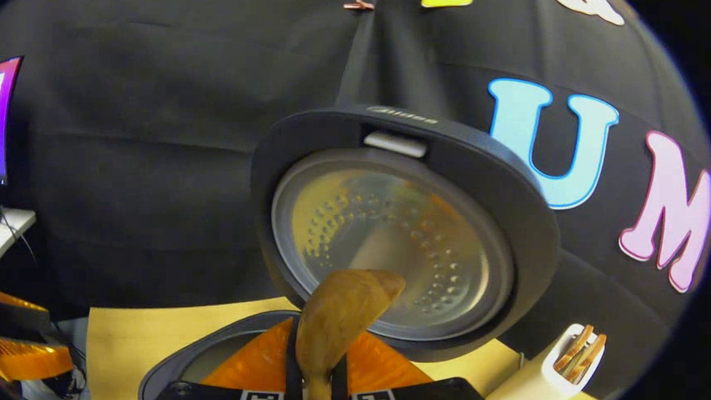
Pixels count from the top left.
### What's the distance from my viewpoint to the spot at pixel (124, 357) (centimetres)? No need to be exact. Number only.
23

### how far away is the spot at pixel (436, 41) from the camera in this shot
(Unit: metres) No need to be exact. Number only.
0.63

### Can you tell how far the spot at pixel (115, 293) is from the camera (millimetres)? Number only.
705

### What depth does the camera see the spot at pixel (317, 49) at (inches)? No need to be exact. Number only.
33

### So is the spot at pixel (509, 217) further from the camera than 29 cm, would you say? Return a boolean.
false

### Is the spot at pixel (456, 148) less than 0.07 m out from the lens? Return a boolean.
false

